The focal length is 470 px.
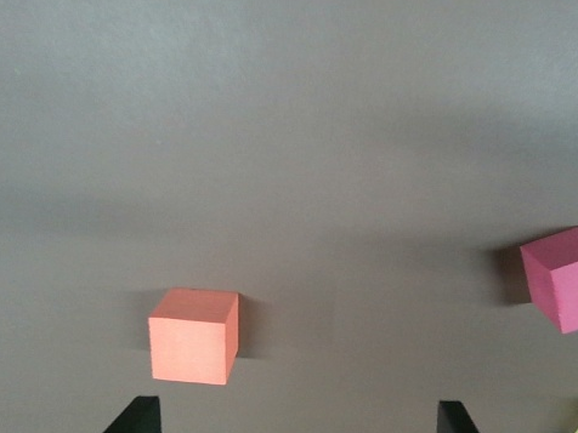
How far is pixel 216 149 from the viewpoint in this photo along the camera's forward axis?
1.322 ft

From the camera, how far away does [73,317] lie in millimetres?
457

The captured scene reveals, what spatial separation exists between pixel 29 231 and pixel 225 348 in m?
0.206

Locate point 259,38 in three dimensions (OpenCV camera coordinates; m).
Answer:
(-0.022, -0.138, 0.376)

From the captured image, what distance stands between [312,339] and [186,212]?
16.6cm

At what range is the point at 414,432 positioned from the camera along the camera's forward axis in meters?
0.467

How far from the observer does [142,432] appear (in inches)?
5.35

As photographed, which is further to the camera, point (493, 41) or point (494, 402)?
point (494, 402)

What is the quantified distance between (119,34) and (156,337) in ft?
0.791

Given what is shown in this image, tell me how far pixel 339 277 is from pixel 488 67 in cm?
21.5

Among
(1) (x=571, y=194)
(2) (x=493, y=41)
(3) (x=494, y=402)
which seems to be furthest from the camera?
(3) (x=494, y=402)

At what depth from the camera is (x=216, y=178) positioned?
0.410 meters

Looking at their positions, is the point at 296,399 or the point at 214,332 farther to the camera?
the point at 296,399

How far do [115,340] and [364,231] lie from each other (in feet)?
0.857

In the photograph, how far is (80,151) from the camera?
412 millimetres

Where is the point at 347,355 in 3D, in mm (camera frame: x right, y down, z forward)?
(57, 136, 447)

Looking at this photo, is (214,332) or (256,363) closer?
(214,332)

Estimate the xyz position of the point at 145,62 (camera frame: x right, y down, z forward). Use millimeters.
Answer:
(-112, -121, 388)

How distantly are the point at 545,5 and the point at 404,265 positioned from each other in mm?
235

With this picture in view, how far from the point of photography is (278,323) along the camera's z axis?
0.443m

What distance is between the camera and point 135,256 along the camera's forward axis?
435mm

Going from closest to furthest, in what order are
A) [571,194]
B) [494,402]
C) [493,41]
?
[493,41] → [571,194] → [494,402]

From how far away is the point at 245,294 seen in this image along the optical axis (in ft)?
1.434
